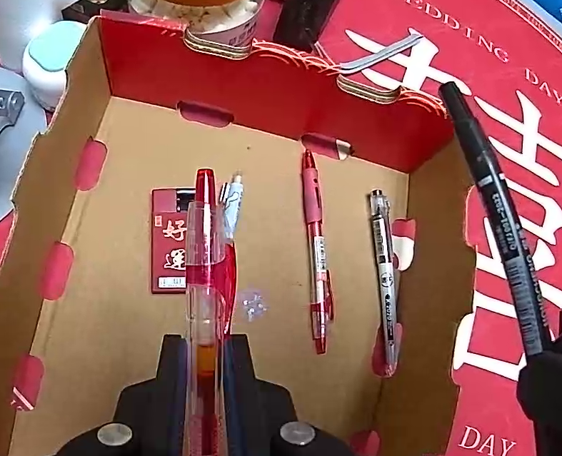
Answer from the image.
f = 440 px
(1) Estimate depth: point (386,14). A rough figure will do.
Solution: 418 mm
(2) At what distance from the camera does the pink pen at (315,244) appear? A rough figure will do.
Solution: 300 mm
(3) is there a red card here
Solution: yes
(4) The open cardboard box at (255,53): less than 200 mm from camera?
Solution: no
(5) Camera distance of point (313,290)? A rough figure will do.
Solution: 296 mm
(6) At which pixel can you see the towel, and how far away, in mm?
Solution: I can't spot any towel.
